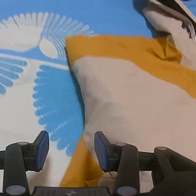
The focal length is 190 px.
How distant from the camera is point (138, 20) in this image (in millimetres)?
454

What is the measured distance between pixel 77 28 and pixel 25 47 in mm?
122

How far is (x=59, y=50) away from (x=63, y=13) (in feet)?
0.440

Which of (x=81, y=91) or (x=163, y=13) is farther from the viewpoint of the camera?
(x=163, y=13)

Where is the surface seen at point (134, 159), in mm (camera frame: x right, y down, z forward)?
(19, 30, 90)

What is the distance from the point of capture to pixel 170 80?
0.980 feet

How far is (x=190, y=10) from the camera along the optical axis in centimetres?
56.9

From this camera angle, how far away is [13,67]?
0.296 m

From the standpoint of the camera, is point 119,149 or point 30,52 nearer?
point 119,149

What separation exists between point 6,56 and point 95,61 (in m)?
0.161

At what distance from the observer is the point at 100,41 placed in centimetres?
33.0

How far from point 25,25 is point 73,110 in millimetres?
226

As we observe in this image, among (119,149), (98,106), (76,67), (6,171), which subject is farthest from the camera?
(76,67)

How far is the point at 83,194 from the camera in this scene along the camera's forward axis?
6.1 centimetres

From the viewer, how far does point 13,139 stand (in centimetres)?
23.0

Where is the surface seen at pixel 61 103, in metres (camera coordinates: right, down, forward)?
(-0.055, 0.009, 0.278)

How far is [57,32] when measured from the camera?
367 millimetres

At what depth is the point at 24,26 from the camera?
35.9 cm

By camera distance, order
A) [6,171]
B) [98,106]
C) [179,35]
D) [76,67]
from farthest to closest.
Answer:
[179,35], [76,67], [98,106], [6,171]

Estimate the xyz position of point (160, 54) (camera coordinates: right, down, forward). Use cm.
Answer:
(12.7, -8.6, 35.8)

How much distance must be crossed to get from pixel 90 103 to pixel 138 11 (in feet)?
1.168

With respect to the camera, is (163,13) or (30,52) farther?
(163,13)

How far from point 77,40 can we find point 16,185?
0.972ft
